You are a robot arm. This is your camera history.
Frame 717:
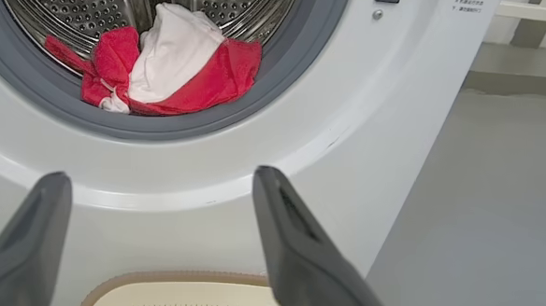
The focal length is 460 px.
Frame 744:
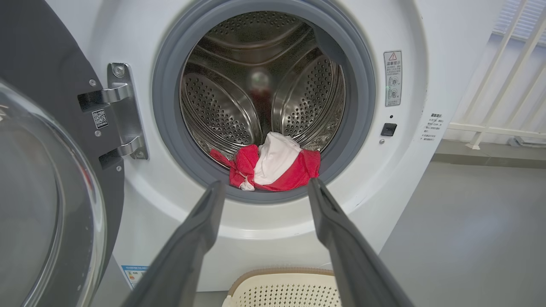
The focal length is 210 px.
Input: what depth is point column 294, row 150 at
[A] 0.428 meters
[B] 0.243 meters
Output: A
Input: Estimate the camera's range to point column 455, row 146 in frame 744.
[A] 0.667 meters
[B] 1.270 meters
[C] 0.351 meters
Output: B
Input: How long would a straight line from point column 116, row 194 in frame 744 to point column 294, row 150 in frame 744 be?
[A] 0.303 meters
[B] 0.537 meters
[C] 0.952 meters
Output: A
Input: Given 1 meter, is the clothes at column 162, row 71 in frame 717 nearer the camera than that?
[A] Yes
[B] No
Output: A
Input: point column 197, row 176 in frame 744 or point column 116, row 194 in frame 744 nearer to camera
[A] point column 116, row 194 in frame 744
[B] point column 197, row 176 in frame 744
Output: A
